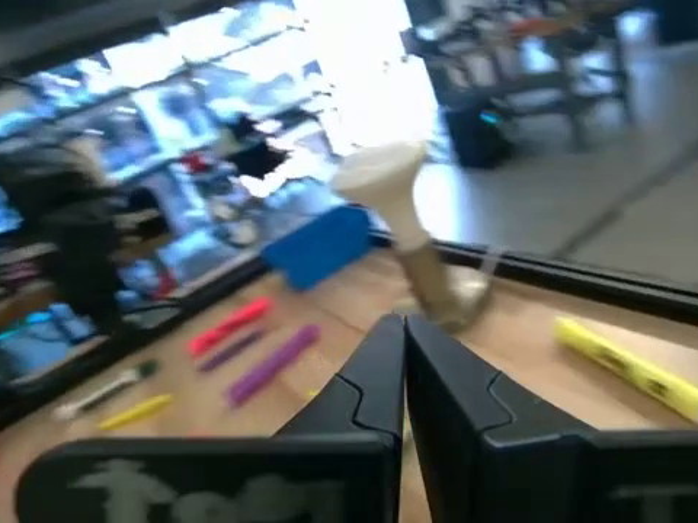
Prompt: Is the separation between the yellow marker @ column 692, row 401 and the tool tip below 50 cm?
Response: yes

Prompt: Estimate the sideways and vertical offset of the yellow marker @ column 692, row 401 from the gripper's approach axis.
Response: right: 17.1 cm; down: 11.0 cm

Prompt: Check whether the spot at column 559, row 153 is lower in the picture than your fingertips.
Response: no

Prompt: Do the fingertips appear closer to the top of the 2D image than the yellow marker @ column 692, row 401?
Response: yes

